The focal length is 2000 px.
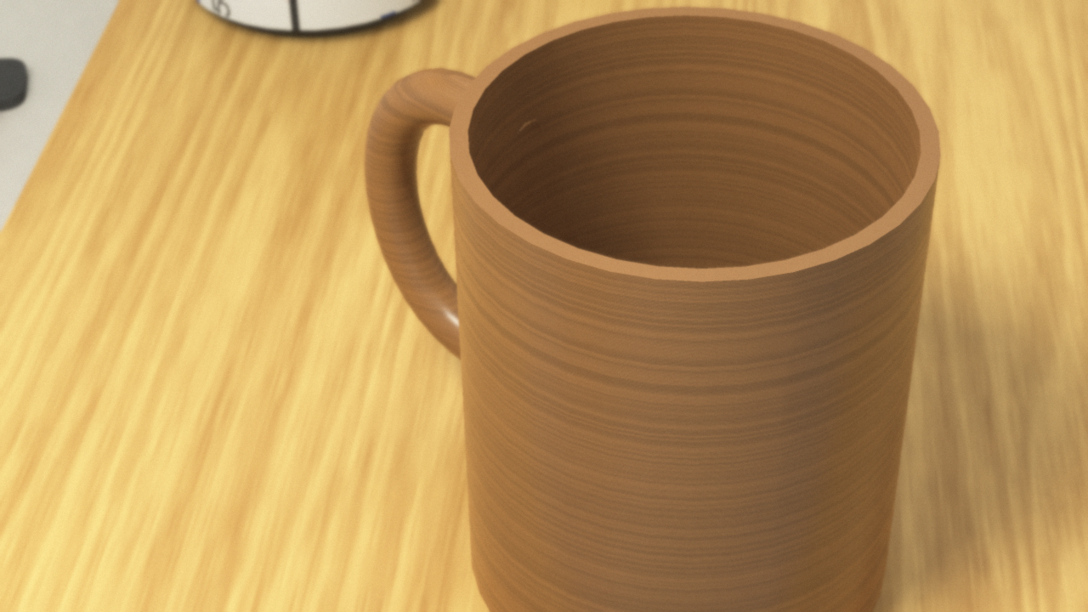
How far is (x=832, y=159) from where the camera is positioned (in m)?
0.343

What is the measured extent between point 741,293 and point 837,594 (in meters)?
0.075

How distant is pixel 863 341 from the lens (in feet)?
0.985

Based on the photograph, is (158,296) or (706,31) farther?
(158,296)

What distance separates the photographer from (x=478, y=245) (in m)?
0.302

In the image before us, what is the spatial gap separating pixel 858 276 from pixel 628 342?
0.114ft

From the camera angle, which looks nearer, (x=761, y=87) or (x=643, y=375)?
(x=643, y=375)

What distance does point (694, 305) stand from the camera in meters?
0.285

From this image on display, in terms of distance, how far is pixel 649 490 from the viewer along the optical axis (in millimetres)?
308

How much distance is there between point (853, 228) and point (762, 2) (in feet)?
0.610

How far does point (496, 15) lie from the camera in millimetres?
517

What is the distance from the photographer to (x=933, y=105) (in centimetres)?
48.1

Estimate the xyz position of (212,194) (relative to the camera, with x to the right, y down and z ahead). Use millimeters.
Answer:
(-76, -25, 456)

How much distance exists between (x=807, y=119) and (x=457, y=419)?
98 millimetres

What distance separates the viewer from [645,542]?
1.035 ft

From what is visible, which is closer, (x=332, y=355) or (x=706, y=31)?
(x=706, y=31)

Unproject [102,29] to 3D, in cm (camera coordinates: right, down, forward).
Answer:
(-11.4, -7.1, 51.6)
